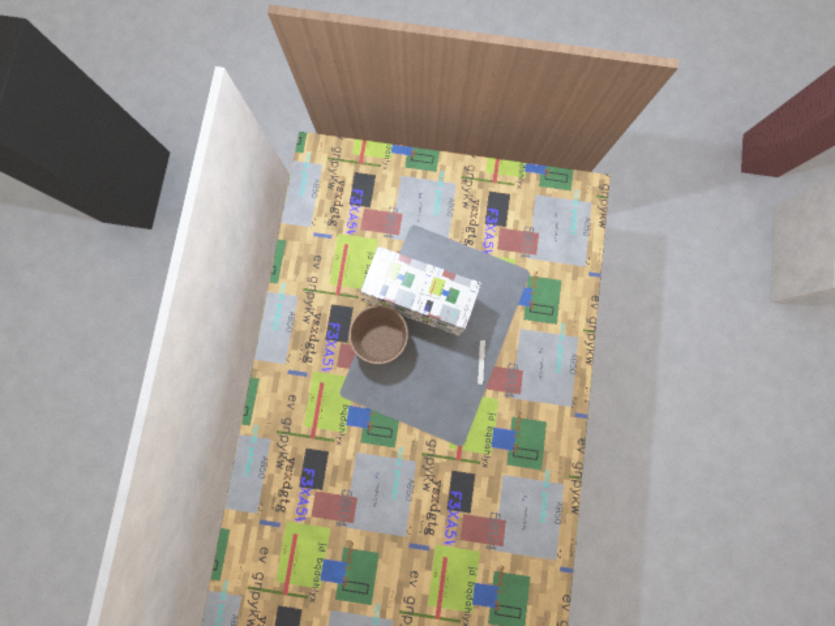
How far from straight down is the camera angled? 8°.
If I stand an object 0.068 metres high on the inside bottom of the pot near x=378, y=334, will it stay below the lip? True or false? True.
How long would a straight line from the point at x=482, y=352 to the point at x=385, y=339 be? 0.245 metres.
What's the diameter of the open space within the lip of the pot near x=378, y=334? 0.128 metres.
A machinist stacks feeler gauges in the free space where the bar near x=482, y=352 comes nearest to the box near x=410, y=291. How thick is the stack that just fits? 0.055 metres.
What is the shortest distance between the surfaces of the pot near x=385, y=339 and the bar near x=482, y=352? 0.188 metres.
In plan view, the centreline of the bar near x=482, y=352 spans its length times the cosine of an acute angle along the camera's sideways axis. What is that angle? 86°.
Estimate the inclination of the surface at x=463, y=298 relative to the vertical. 90°.
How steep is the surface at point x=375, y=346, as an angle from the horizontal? 0°.
